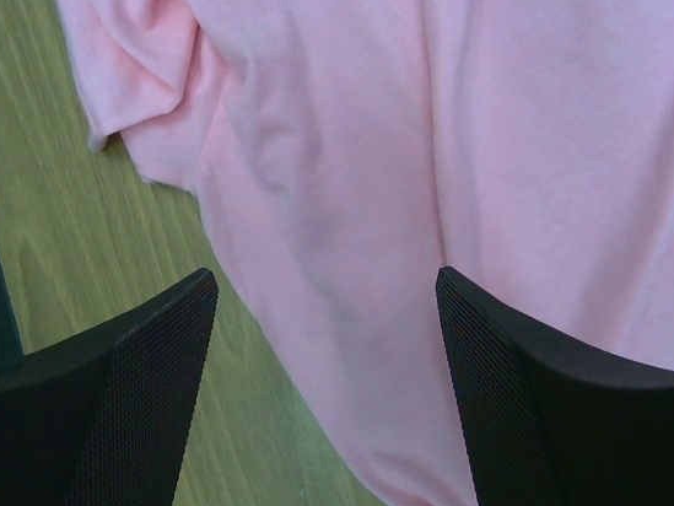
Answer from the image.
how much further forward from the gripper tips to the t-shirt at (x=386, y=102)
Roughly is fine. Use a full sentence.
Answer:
In the pointing direction, the distance still to close between the jaws and the t-shirt is 10 cm.
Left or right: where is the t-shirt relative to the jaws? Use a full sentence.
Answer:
Relative to the gripper, the t-shirt is on the right.
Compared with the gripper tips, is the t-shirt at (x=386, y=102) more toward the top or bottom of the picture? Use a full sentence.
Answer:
The t-shirt at (x=386, y=102) is closer to the top edge than the gripper tips.
